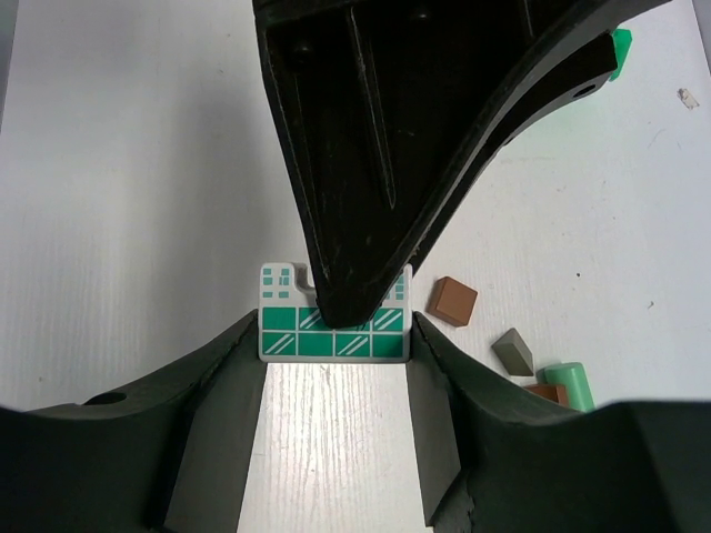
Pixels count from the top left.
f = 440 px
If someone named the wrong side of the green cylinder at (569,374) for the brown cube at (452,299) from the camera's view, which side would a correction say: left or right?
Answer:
left
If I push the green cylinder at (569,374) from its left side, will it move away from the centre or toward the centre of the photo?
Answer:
away from the centre
